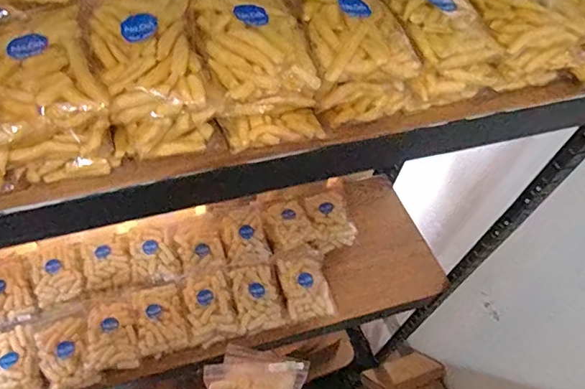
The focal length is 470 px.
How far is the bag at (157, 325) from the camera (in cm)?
78.5
